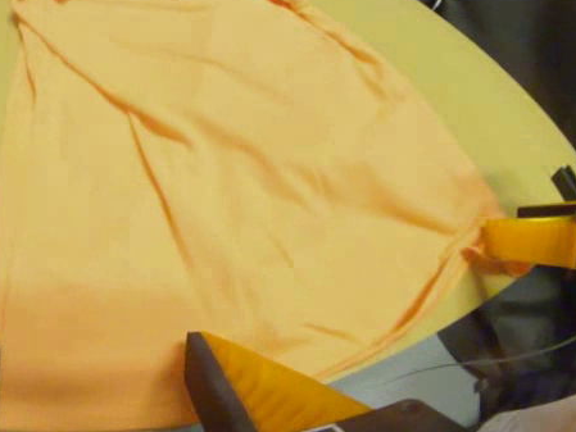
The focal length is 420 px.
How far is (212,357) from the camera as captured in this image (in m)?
0.139

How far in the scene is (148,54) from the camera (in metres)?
0.283

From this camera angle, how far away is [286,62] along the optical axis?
347mm

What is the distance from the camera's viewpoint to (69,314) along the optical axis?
155 mm

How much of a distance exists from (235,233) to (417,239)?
0.134 metres

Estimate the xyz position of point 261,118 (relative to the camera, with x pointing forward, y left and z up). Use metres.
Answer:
(0.280, 0.017, 0.075)

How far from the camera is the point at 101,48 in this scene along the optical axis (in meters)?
0.268

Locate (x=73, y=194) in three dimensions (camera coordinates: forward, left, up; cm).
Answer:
(19.0, 11.0, 1.2)

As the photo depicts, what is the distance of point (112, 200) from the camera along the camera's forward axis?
19.8cm

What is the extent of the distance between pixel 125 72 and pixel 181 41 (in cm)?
7.9

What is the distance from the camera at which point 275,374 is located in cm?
12.8

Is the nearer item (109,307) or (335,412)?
(335,412)

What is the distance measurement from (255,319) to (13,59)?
0.264m

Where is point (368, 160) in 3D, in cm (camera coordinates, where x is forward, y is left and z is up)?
(29.6, -6.1, 4.2)

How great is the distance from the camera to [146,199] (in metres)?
0.208

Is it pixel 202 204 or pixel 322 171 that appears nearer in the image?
pixel 202 204

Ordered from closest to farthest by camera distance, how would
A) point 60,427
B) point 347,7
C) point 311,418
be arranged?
1. point 311,418
2. point 60,427
3. point 347,7

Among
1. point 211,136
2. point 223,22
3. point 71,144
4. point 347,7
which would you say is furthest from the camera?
point 347,7

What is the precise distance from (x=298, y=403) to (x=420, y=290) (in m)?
0.160

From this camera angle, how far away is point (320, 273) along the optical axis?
0.225m

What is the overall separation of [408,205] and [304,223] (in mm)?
90

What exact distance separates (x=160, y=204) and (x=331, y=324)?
11.7 centimetres
